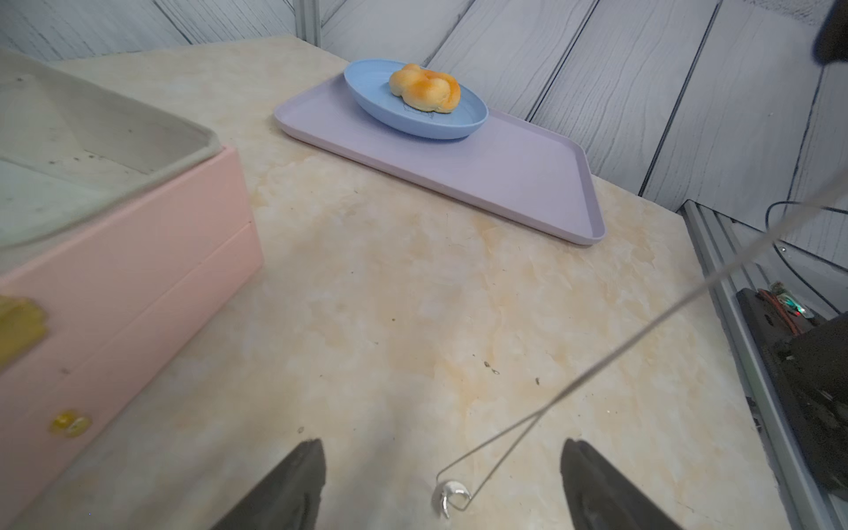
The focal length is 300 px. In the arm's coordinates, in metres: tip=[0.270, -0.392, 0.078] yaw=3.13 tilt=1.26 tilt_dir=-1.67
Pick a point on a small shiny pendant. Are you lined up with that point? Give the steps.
Small shiny pendant: pixel (452, 493)
Where the gripper would land if it went straight down: (400, 491)
Gap right in the picture: about 0.025 m
Gap up in the picture: about 0.000 m
Picture right, in the arm's axes = (cos(yaw), sin(yaw)) = (cos(3.13), sin(3.13)) = (-1.000, 0.012)
Picture up, in the arm's axes = (-sin(yaw), cos(yaw)) = (-0.012, -1.000)
Move = gap right * picture right + gap up * picture up = 0.025 * (-1.000, 0.012) + 0.000 * (-0.012, -1.000) = (-0.025, 0.000) m
Target = tip + move = (0.270, -0.392) + (-0.025, 0.000) = (0.245, -0.392) m
Length of the move = sqrt((-0.025)^2 + 0.000^2) = 0.025 m
Lined up (within 0.02 m)? 0.025 >= 0.02, so no
